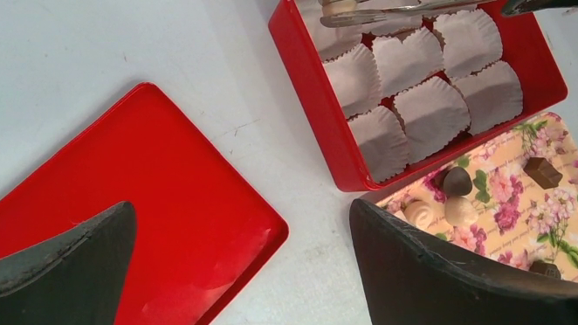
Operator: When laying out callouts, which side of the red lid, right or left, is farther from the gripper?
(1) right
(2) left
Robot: 2
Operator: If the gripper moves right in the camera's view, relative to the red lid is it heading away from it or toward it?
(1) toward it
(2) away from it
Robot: 2
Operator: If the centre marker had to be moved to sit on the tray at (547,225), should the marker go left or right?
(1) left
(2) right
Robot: 2
